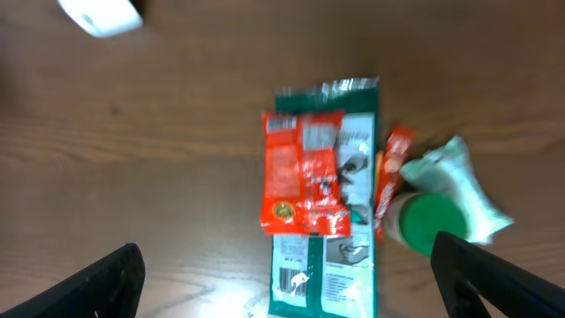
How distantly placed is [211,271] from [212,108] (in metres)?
0.231

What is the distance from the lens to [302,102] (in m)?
0.404

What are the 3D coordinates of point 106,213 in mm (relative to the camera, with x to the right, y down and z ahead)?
(-256, 82, 419)

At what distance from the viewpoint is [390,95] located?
1.295ft

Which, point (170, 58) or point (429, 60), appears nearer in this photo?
point (429, 60)

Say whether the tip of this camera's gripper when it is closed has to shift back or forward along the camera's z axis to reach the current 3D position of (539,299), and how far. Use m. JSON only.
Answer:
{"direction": "back", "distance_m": 0.038}

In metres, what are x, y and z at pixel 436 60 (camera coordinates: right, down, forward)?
(0.217, -0.135, 0.394)

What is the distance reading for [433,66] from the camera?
39.3cm

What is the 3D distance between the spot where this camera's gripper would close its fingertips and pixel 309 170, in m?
0.251

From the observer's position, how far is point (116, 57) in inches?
17.49

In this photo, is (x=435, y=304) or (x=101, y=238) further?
(x=101, y=238)

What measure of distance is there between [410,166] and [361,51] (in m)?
0.175

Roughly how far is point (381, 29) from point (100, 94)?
0.433 m

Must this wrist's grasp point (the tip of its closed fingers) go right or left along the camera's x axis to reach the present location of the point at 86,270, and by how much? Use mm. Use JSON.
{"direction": "left", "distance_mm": 50}

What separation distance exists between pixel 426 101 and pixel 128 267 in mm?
406

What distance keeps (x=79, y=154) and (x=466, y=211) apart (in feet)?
1.759

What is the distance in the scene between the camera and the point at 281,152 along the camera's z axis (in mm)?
361

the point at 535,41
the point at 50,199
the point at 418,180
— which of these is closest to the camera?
the point at 418,180

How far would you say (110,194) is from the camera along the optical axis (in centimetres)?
42.1

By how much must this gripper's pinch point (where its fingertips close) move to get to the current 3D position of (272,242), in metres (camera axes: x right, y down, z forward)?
(-0.010, 0.080, 0.294)

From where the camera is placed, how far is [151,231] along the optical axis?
0.409m

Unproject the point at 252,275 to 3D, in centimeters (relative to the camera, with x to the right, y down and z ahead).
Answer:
(-3.8, 16.0, 38.9)

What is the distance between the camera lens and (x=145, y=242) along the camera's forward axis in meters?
0.408

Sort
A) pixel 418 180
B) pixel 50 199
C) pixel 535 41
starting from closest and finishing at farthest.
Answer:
pixel 418 180
pixel 535 41
pixel 50 199

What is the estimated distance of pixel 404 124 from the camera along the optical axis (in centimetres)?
38.9

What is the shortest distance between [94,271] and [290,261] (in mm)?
317
